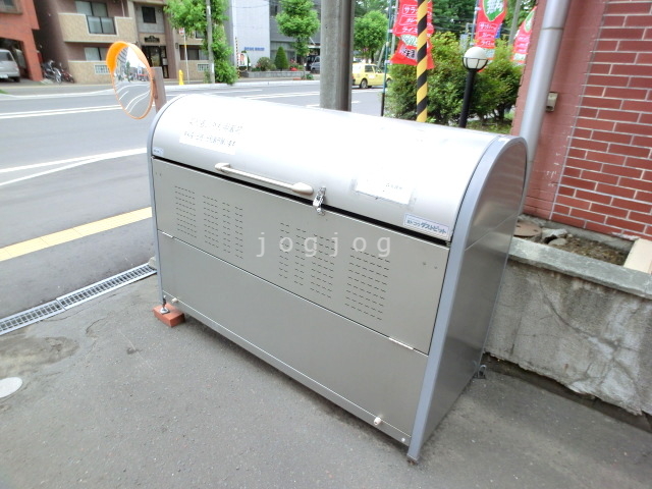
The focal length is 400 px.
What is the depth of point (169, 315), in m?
2.759
